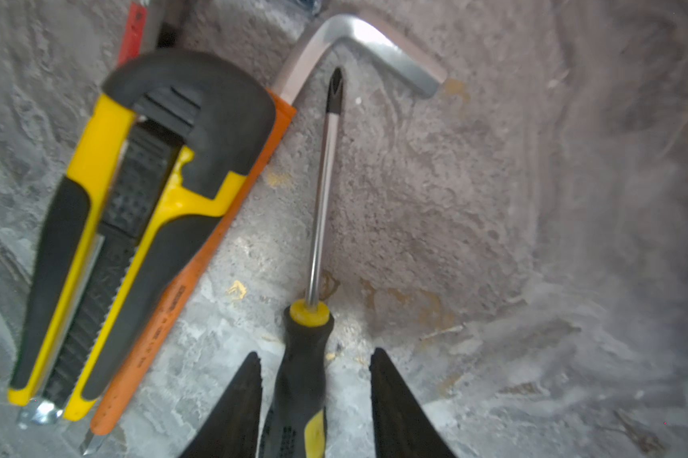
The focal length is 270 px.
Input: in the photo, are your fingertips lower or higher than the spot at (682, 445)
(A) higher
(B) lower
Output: (A)
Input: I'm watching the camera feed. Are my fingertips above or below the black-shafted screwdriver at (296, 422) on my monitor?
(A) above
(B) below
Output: (A)
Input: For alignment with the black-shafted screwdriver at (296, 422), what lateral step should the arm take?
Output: 0.4 centimeters left
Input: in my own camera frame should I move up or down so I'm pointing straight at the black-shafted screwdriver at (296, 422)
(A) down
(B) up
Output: (A)
